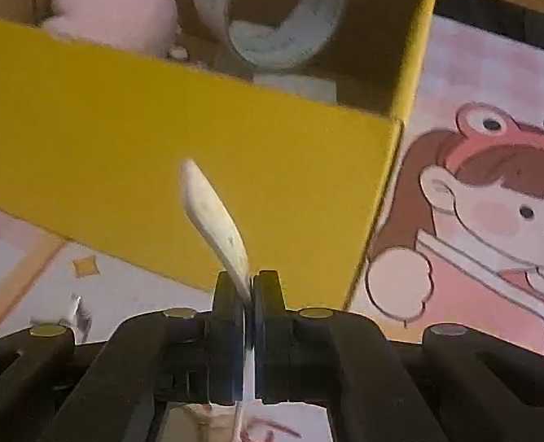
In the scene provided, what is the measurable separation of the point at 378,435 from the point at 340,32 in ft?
1.176

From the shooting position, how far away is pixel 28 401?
0.243ft

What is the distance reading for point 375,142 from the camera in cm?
19.0

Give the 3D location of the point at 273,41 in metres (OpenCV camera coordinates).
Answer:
(0.001, -0.113, 0.376)

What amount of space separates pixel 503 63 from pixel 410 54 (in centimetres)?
27.9

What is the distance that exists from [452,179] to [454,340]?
0.906 feet

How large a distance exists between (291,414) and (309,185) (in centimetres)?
9.5

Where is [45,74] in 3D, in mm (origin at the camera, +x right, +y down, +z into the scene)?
(-85, -54, 213)

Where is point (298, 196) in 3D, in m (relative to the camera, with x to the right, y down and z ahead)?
(0.009, -0.009, 0.214)

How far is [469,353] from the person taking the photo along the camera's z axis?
83 mm

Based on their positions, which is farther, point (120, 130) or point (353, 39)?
point (353, 39)

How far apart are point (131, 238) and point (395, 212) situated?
0.142 m

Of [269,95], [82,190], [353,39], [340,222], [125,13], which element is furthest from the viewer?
[353,39]

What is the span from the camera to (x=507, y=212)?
1.096ft

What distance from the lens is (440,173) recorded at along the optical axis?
35.1cm

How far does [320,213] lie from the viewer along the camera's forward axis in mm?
217

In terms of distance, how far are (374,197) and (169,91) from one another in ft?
0.255

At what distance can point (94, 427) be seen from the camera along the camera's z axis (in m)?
0.065

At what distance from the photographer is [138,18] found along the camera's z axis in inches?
12.98

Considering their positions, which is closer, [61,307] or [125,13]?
[61,307]

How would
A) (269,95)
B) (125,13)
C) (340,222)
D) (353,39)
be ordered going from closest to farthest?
(269,95) → (340,222) → (125,13) → (353,39)

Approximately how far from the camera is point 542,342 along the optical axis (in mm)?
272

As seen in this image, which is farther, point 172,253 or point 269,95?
point 172,253
